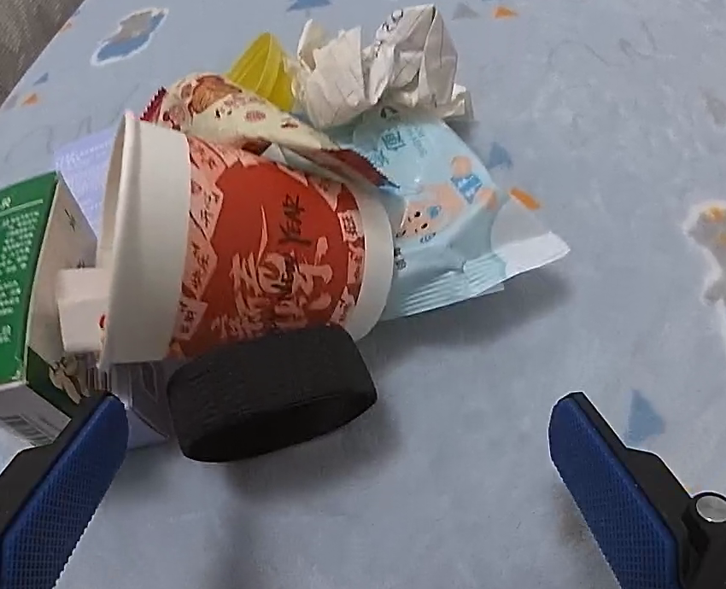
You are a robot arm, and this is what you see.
Please verify whether the lens is less than 4 inches from the black roll located at column 272, row 395. Yes or no? No
Please verify whether the lens is less than 1.4 inches from the spot at pixel column 631, row 519. Yes or no? No
Please verify whether the lens is less than 10 inches from the spot at pixel column 603, row 176. Yes or no? Yes
Please verify whether the lens is less than 10 inches from the spot at pixel column 254, row 538. Yes or no? Yes
Please verify whether the lens is less than 2 inches from the spot at pixel column 639, row 475. Yes or no? No
